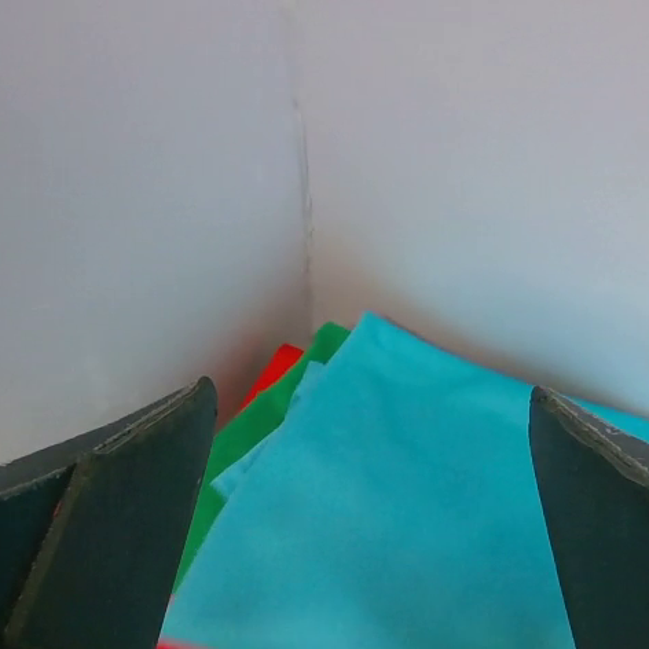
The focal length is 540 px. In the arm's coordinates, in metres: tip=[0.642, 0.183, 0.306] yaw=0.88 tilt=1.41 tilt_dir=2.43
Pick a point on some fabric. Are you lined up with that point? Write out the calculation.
Fabric: pixel (259, 420)
Going straight down, the gripper lands at: (358, 504)
Gap right in the picture ~ -0.056 m
Gap up in the picture ~ 0.049 m
Picture right, in the arm's axes = (cos(yaw), sin(yaw)) = (cos(0.88), sin(0.88)) = (0.637, 0.771)
Picture up, in the arm's axes = (-sin(yaw), cos(yaw)) = (-0.771, 0.637)
Move = gap right * picture right + gap up * picture up = -0.056 * (0.637, 0.771) + 0.049 * (-0.771, 0.637) = (-0.073, -0.012) m
New position = tip + move = (0.642, 0.183) + (-0.073, -0.012) = (0.569, 0.171) m
Length of the move = sqrt((-0.073)**2 + (-0.012)**2) = 0.074 m
Lined up (within 0.02 m)? 0.074 >= 0.02, so no
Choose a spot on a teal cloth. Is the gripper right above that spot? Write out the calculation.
Teal cloth: pixel (381, 535)
Going straight down, the gripper lands at: (358, 504)
Gap right in the picture ~ 0.011 m
Gap up in the picture ~ -0.014 m
Picture right, in the arm's axes = (cos(yaw), sin(yaw)) = (cos(0.88), sin(0.88)) = (0.637, 0.771)
Picture up, in the arm's axes = (-sin(yaw), cos(yaw)) = (-0.771, 0.637)
Move = gap right * picture right + gap up * picture up = 0.011 * (0.637, 0.771) + (-0.014) * (-0.771, 0.637) = (0.018, 0.000) m
New position = tip + move = (0.642, 0.183) + (0.018, 0.000) = (0.660, 0.183) m
Length of the move = sqrt(0.018**2 + 0.000**2) = 0.018 m
Lined up (within 0.02 m)? 0.018 < 0.02, so yes
